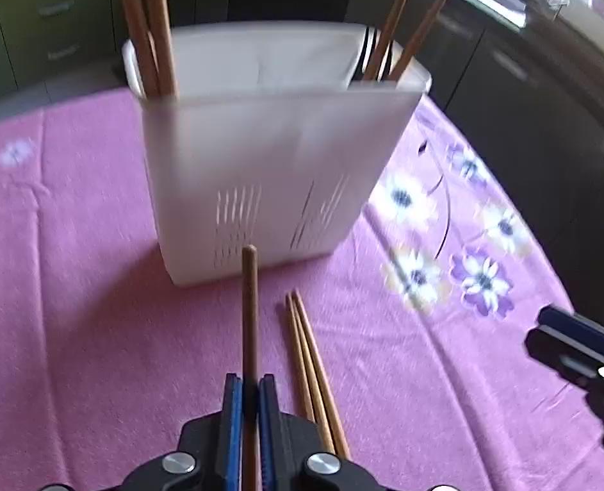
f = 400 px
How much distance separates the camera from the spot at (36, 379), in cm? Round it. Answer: 20
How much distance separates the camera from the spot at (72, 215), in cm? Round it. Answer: 28
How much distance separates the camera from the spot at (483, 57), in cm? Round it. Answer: 75
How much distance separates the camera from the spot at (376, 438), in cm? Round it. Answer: 23
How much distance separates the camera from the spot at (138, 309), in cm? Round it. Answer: 25
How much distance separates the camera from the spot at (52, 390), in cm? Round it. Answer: 20
